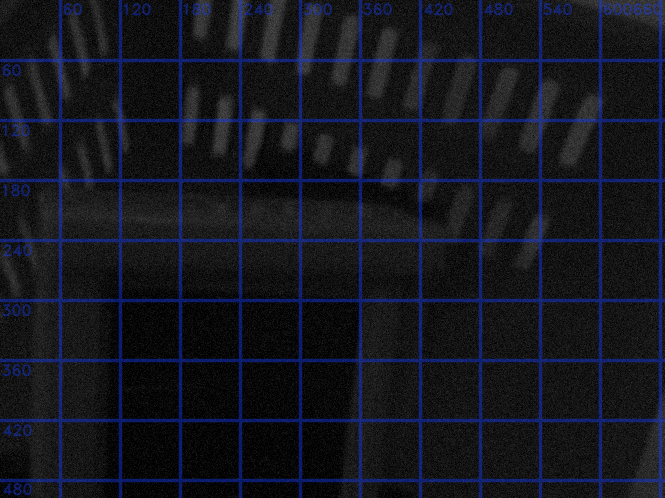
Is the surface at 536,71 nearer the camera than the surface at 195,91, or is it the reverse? the surface at 536,71
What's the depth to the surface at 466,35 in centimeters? 19.0 cm
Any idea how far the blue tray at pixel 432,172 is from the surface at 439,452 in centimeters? 5.1 cm
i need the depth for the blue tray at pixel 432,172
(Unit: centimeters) 20.9 cm
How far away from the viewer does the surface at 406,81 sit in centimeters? 20.0 cm
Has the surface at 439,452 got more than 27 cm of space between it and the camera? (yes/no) no
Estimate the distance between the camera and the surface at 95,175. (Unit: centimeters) 20.9 cm
